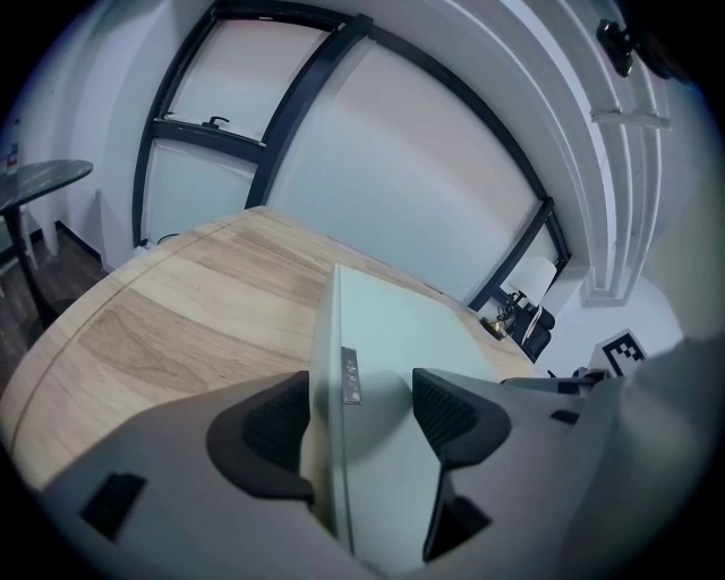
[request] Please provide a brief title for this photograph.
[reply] Gripper Holding a Pale Object Above a Wooden Table
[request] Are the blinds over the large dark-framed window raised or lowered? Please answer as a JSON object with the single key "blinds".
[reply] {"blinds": "lowered"}
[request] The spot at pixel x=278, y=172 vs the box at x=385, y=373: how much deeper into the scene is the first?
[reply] 57 centimeters.
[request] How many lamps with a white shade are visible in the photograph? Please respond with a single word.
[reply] One
